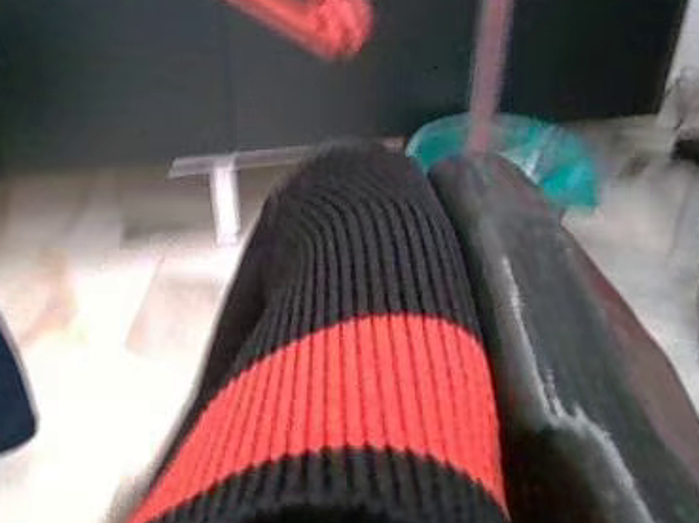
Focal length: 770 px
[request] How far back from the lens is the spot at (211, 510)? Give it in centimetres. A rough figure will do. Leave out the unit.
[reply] 6
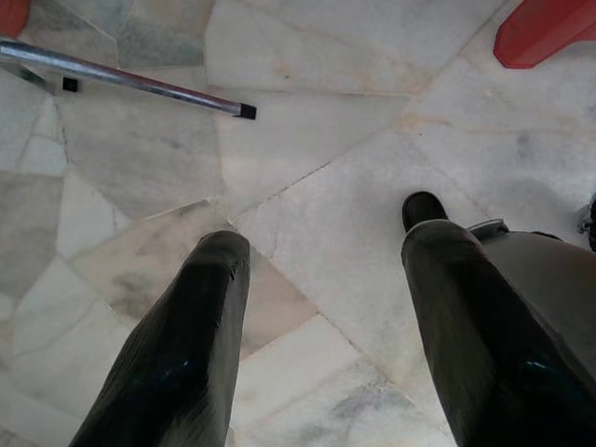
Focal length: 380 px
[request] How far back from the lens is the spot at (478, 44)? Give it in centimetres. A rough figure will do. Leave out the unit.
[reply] 60
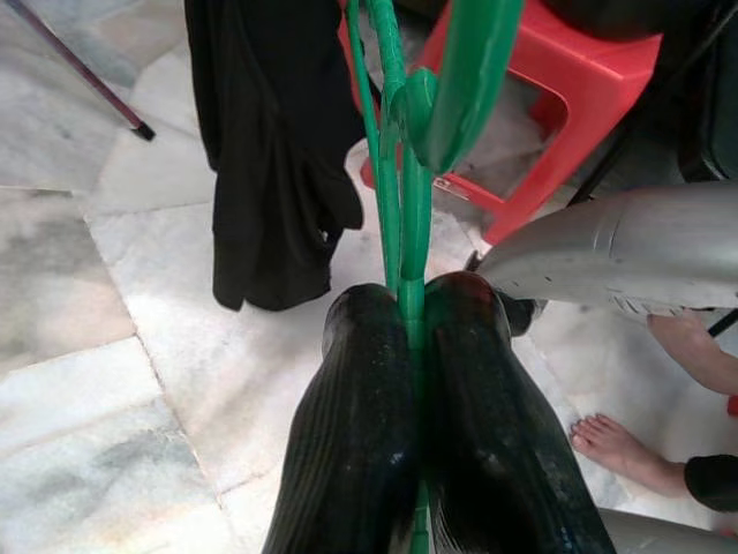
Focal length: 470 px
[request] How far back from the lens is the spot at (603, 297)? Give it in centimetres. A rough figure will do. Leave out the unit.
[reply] 42
